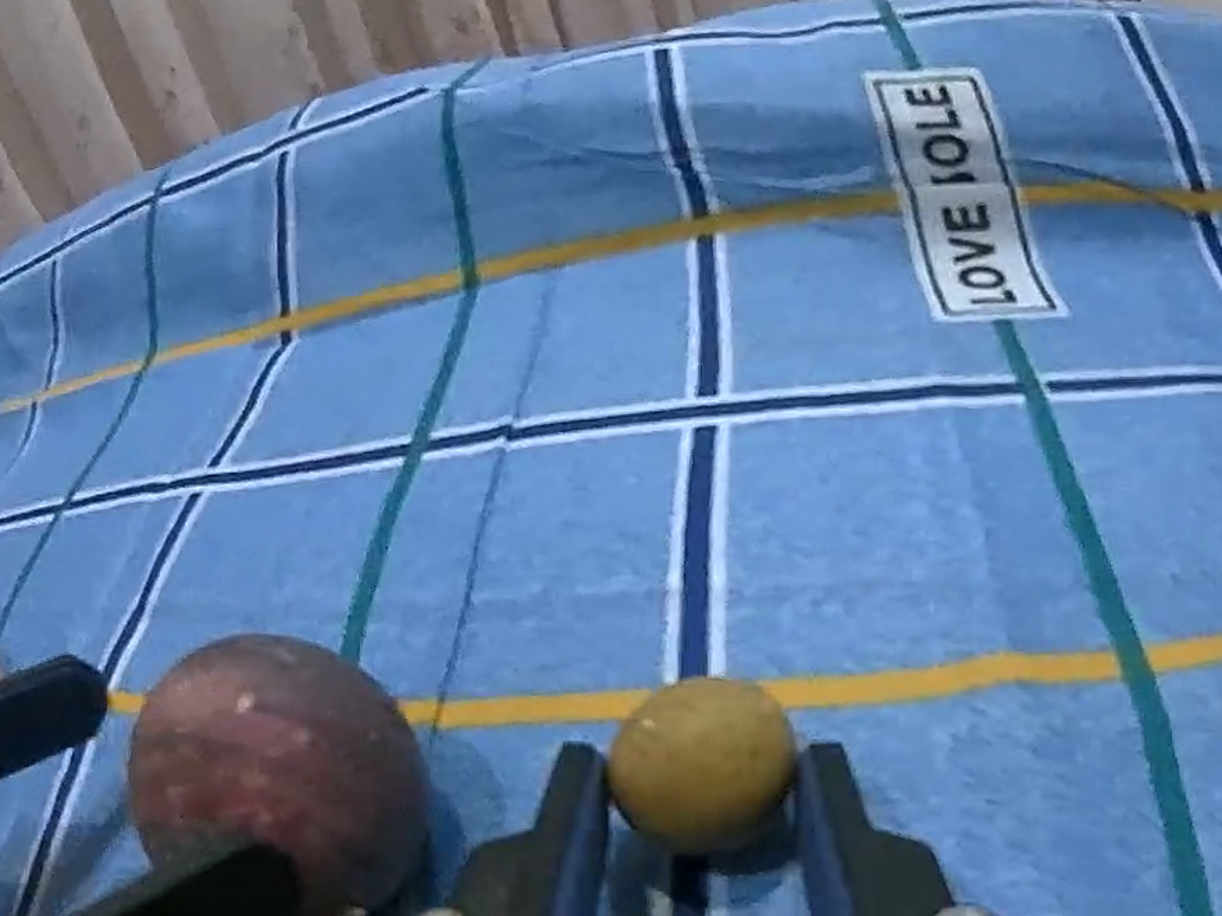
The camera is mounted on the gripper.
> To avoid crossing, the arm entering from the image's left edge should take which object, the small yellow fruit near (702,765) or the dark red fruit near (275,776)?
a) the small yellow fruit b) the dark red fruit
b
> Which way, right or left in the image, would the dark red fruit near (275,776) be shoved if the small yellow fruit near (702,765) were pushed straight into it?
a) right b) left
b
